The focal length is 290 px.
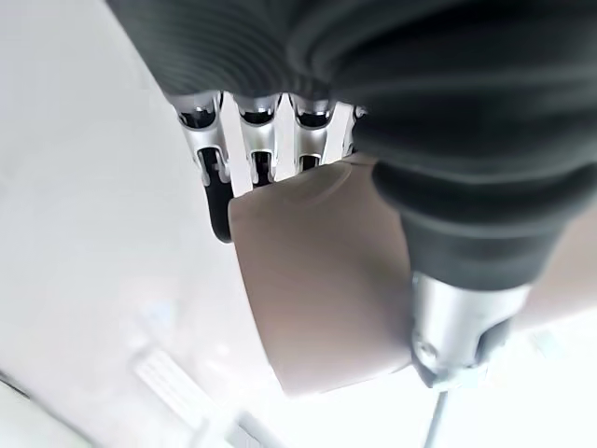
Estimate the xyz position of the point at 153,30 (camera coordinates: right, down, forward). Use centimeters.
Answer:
(-3.2, -4.5, 6.3)

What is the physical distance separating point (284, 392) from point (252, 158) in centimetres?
11.2

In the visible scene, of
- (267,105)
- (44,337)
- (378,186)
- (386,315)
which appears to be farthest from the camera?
(44,337)

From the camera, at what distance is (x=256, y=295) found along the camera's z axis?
94mm

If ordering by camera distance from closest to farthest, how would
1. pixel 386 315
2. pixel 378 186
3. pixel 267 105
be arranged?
pixel 378 186 → pixel 386 315 → pixel 267 105

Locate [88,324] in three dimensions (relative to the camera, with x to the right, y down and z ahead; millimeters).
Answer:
(-483, 186, 658)

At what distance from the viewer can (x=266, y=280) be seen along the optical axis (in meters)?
0.094

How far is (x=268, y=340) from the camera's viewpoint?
0.096 metres

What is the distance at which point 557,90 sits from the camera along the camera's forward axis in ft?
0.133

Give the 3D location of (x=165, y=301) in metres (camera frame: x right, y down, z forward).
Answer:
(-0.356, 0.156, 0.755)

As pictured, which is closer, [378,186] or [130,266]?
[378,186]

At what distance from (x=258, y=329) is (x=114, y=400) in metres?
0.763

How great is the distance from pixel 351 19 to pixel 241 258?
72mm

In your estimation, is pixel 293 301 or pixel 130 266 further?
pixel 130 266

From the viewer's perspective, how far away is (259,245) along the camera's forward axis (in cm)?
9.7

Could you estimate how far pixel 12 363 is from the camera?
0.574 m

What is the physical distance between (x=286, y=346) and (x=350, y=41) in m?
0.083

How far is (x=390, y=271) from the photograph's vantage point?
0.090 meters

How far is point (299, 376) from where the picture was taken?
9.7cm

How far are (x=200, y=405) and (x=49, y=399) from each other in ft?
1.001

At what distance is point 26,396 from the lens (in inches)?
21.78

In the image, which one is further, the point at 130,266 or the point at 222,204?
the point at 130,266

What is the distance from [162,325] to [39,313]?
0.799ft
